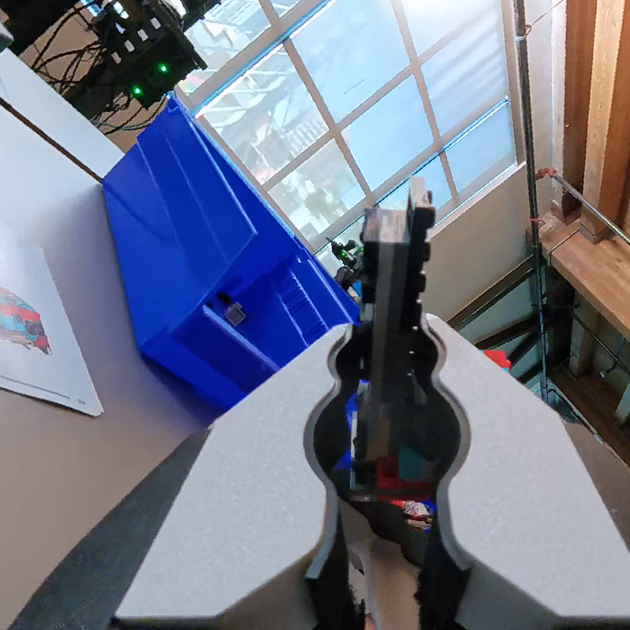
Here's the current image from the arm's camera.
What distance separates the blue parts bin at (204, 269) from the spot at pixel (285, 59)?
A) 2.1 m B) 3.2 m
B)
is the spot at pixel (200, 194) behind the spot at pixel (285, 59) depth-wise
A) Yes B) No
B)
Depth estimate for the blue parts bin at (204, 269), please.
0.3 m
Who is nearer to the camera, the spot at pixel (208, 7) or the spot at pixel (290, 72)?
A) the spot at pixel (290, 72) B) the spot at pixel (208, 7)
B)
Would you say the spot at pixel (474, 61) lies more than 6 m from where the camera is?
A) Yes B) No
B)
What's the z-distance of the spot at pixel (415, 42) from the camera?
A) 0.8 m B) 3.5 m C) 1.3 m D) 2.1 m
B)
